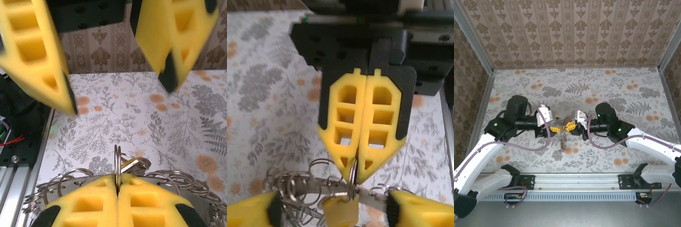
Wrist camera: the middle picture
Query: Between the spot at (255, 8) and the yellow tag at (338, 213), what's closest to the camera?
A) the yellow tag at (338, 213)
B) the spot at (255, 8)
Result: A
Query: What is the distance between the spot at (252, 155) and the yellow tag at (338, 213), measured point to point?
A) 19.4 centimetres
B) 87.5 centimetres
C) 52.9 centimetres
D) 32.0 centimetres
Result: D
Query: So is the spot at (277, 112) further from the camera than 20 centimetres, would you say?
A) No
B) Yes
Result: B
